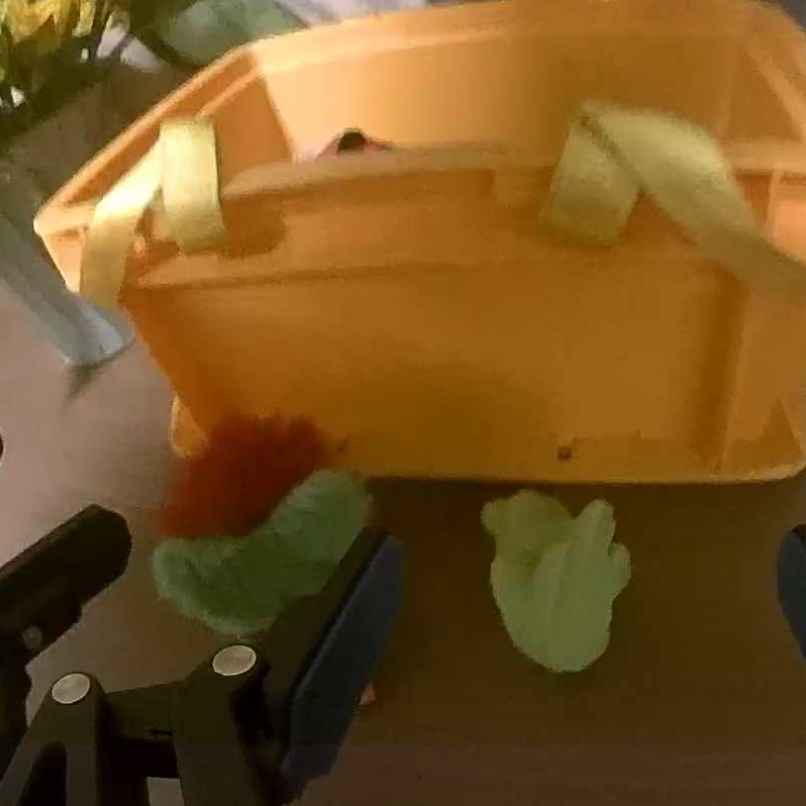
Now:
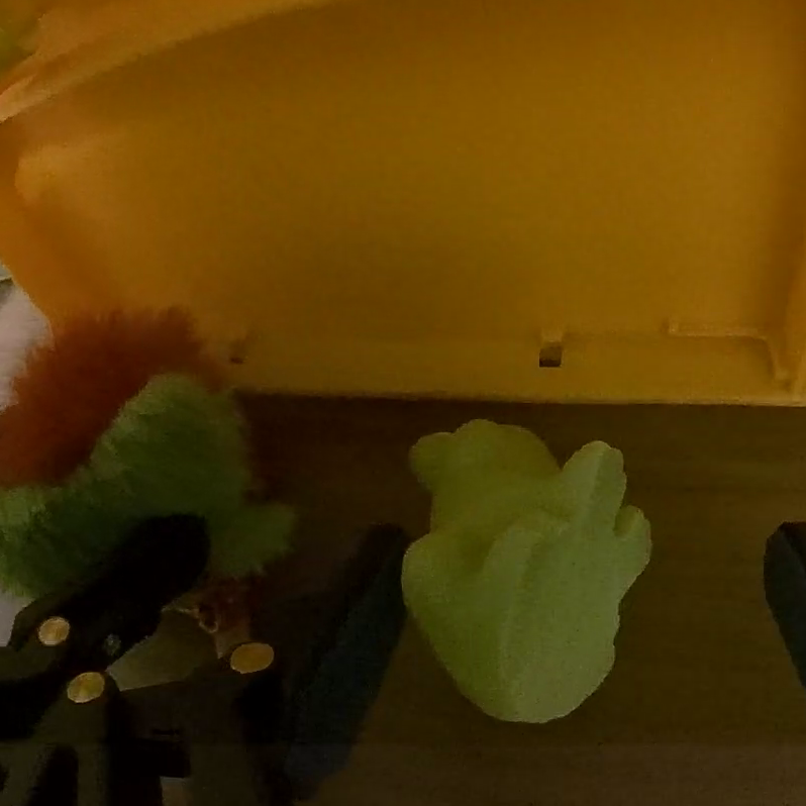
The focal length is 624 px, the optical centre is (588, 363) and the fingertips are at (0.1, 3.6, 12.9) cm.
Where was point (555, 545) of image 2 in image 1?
[574, 563]
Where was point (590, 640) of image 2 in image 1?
[594, 625]
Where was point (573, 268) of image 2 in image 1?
[580, 400]
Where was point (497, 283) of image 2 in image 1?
[532, 408]
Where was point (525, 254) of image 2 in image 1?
[552, 392]
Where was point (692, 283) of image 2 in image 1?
[653, 408]
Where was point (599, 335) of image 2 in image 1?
[595, 440]
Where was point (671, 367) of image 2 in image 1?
[641, 459]
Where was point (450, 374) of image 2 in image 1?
[498, 465]
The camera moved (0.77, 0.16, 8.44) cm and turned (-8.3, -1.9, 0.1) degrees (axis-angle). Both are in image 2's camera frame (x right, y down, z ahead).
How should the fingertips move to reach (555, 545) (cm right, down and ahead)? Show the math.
Match in image 1: (574, 563)
Lens distortion: small
With the camera's turn undone = (574, 563) rotated by (8.3, 1.9, -0.1) degrees = (595, 467)
Disparity in y = 467 - 545 = -78 px
Pixels from centre = 467 - 363 = 104 px
Depth = (focal length · move down - pixels from centre · move ahead) / disparity = (624 · 0.16 - 104 · 8.44) / (-78) = (99.84 - 877.76) / (-78) = -777.92 / (-78) = 10.0 cm
Right of the camera = (x - centre x) · depth / focal length = (555 - 588) · 10.0 / 624 = -0.5 cm
Down from the camera = (y - centre y) · depth / focal length = (545 - 363) · 10.0 / 624 = 2.9 cm
Offset = (right, down, depth) - fingertips = (-0.5, 2.9, 10.0) - (0.1, 3.6, 12.9) = (-0.6, -0.7, -2.9) cm
Between the fingers? maybe
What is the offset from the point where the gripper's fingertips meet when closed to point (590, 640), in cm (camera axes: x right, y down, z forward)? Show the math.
Match in image 1: (594, 625)
Lens distortion: significant, but it mostly cancels in the depth
With the camera's turn undone = (594, 625) rotated by (8.3, 1.9, -0.1) degrees = (614, 524)
Disparity in y = 524 - 640 = -116 px
Pixels from centre = 524 - 363 = 161 px
Depth = (focal length · move down - pixels from centre · move ahead) / disparity = (624 · 0.16 - 161 · 8.44) / (-116) = (99.84 - 1358.84) / (-116) = -1259 / (-116) = 10.9 cm
Right of the camera ≈ 0.0 cm
Down from the camera ≈ 5.2 cm
Offset = (right, down, depth) - fingertips = (0.0, 5.2, 10.9) - (0.1, 3.6, 12.9) = (-0.1, 1.6, -2.0) cm
Between the fingers? yes
